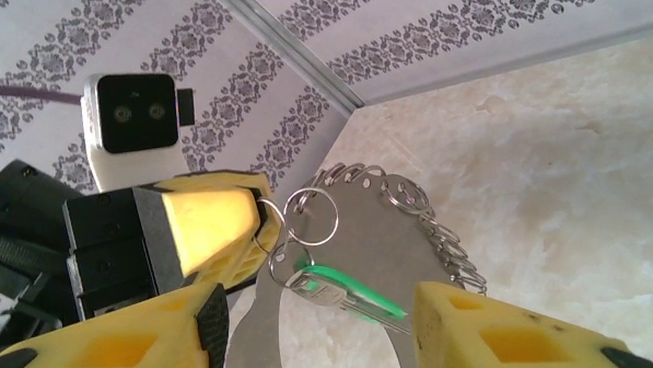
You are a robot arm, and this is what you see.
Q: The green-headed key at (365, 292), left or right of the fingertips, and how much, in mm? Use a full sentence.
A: The horizontal offset in the image from the tool tip to the green-headed key at (365, 292) is 19 mm right.
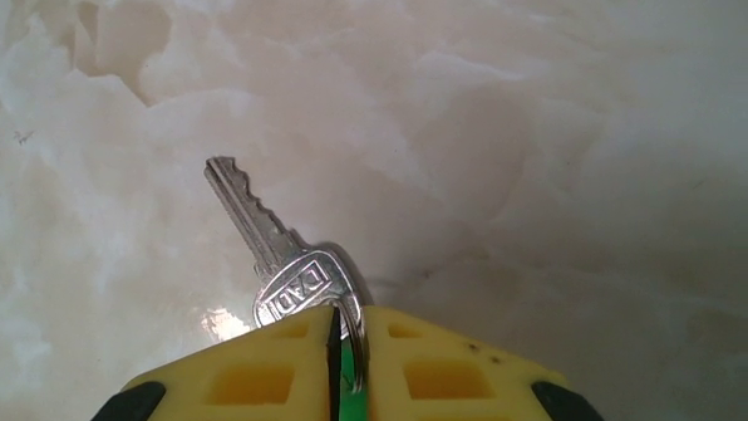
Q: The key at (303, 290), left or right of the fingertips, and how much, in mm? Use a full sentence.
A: The horizontal offset in the image from the tool tip to the key at (303, 290) is 10 mm left.
